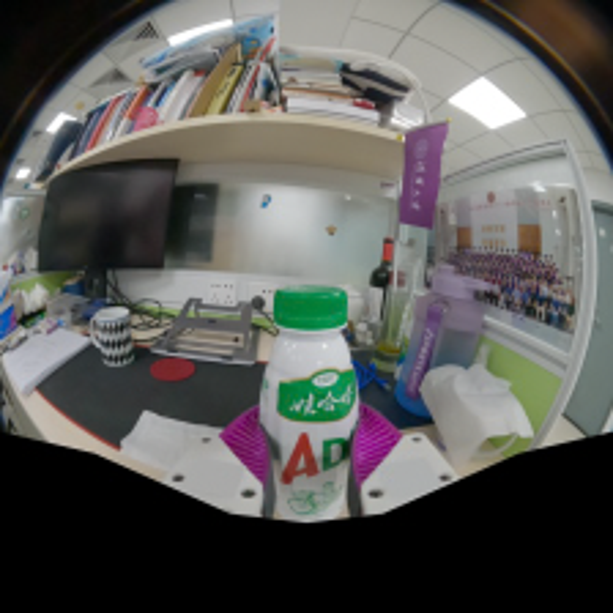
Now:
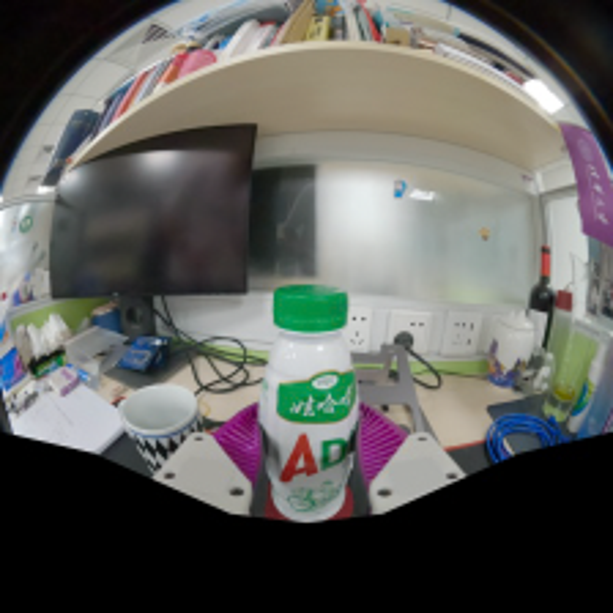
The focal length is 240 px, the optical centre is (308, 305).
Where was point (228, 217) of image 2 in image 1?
[155, 220]
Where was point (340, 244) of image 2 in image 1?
[222, 238]
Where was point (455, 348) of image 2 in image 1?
hidden
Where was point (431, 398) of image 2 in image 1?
[272, 339]
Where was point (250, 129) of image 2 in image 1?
[174, 162]
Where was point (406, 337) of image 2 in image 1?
[258, 300]
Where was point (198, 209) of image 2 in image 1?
[139, 214]
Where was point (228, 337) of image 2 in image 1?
[152, 299]
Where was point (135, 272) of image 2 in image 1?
[98, 253]
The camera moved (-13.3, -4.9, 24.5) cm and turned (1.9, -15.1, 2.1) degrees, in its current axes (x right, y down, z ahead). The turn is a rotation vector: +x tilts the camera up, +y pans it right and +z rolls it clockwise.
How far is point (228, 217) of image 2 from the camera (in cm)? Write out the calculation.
In image 1: (155, 220)
Lens distortion: too large to triangulate
Depth ≈ 37.1 cm
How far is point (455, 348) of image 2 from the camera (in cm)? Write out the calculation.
In image 1: hidden, so can't triangulate
Depth ≈ 39.4 cm
